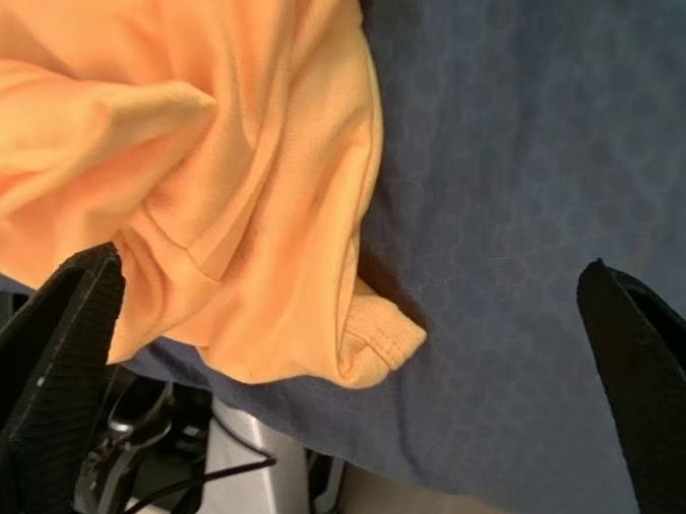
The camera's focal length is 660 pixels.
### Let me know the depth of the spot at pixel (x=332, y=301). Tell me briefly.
Roughly 184 mm.

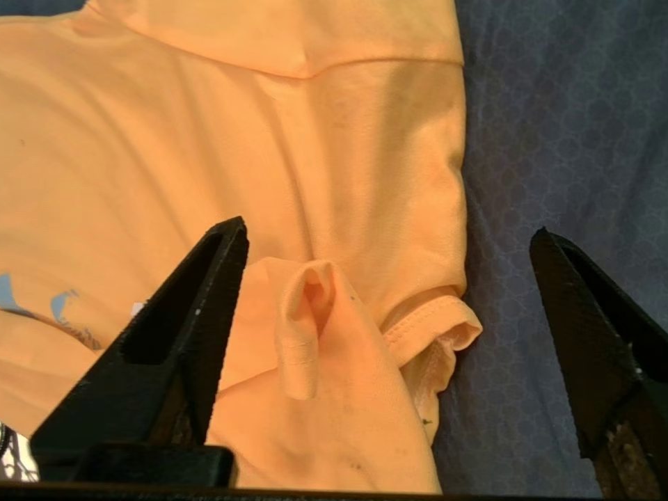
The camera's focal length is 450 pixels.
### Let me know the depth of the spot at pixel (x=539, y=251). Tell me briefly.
Roughly 117 mm.

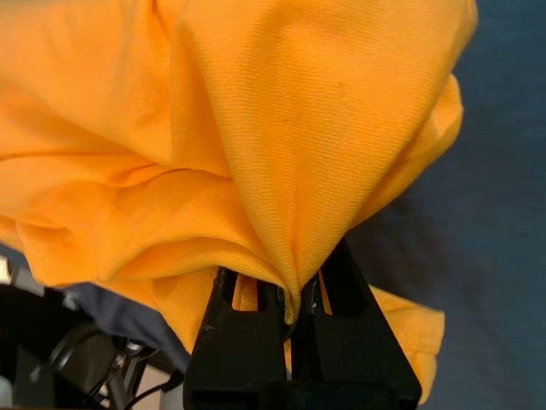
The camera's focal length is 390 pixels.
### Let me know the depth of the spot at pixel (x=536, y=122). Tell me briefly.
Roughly 149 mm.

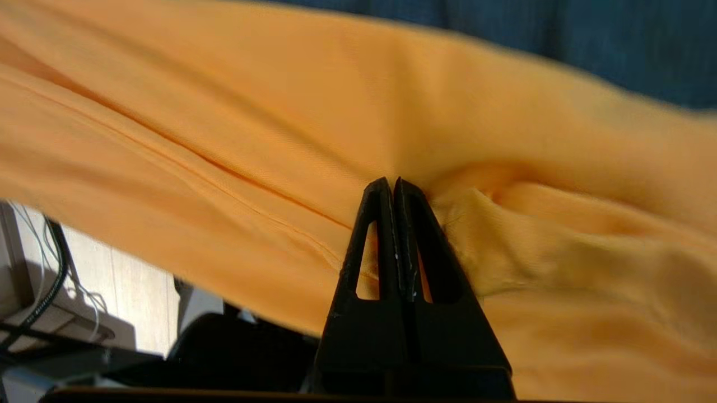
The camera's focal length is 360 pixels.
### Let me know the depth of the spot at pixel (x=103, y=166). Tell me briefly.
Roughly 182 mm.

